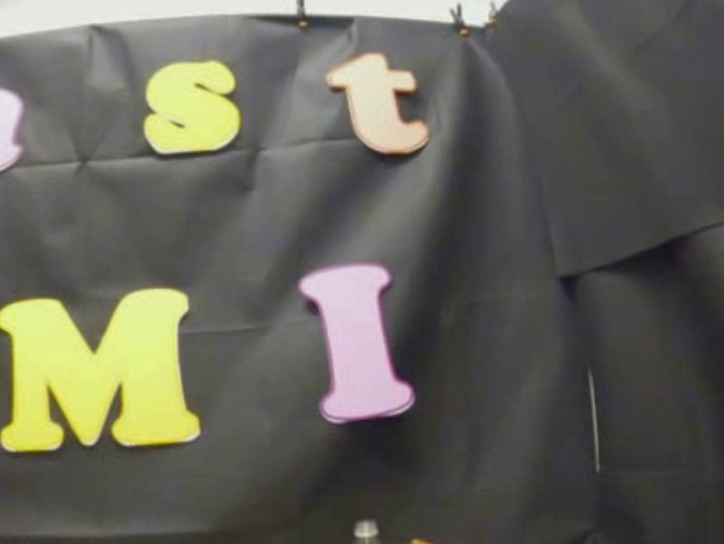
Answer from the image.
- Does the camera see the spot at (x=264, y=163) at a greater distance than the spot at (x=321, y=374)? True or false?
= true
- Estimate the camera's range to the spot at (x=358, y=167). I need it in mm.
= 1120
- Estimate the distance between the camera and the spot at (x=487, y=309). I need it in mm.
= 1051
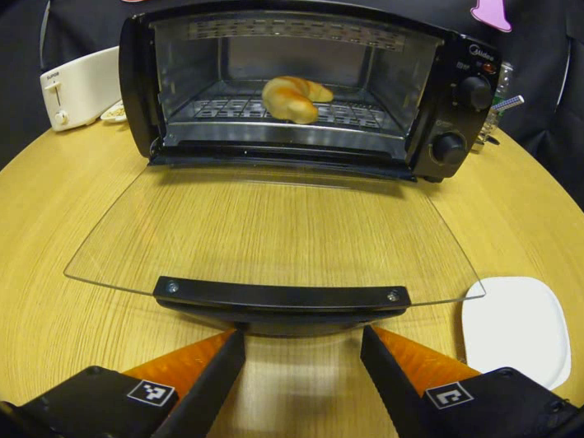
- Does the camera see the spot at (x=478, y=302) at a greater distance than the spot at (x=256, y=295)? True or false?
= true
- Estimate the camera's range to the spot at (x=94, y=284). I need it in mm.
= 149
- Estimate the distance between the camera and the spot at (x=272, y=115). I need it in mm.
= 231
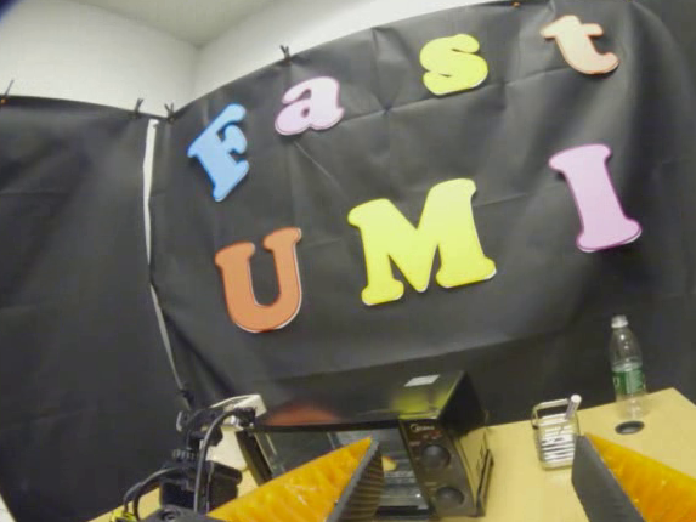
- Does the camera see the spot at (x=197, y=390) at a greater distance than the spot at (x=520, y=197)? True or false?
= true
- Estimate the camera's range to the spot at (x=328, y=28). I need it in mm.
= 1325
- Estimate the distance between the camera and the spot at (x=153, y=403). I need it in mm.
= 1070
